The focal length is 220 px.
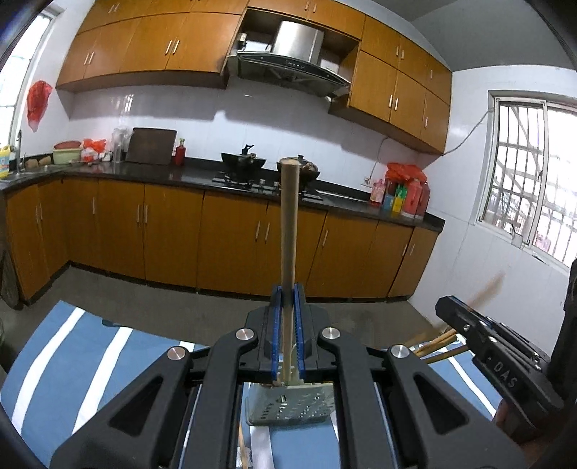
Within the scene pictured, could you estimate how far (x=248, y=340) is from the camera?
7.1 cm

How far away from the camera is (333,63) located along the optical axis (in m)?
1.532

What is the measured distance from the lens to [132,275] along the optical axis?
126.1cm

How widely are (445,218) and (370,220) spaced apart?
867 millimetres

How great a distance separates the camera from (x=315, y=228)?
55.76 inches

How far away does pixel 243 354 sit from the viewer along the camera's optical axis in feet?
0.223

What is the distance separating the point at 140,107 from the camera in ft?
4.401

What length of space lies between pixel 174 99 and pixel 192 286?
4.882ft

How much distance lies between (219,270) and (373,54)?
2007mm

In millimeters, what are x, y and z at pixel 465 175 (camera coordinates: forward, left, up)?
(1424, -1540, 511)

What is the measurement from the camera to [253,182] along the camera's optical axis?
1418 millimetres

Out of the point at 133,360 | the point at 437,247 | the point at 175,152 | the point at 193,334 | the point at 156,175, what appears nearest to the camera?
the point at 133,360

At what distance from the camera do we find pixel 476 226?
1312 millimetres

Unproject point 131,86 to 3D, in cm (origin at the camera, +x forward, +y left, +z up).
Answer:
(122.7, 133.8, 126.9)

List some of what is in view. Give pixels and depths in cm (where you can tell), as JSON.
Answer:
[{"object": "long round wooden chopstick", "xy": [289, 231]}, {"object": "perforated grey-green plastic utensil holder", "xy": [289, 406], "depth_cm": 22.0}]

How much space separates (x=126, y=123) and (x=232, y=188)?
1278 mm

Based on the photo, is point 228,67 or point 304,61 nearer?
point 304,61

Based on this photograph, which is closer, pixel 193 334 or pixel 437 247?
pixel 193 334
